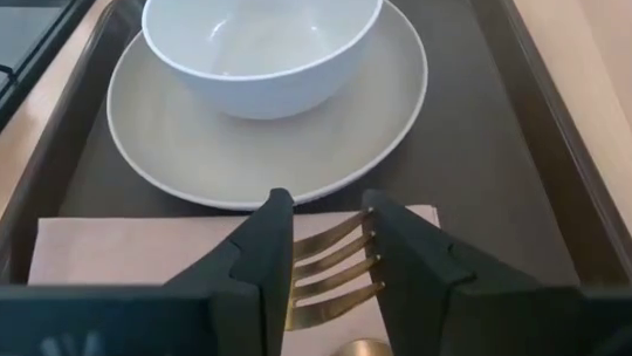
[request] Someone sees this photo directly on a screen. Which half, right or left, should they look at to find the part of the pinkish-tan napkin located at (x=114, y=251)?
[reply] Left
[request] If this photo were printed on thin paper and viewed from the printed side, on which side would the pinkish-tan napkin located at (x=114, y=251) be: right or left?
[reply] Left
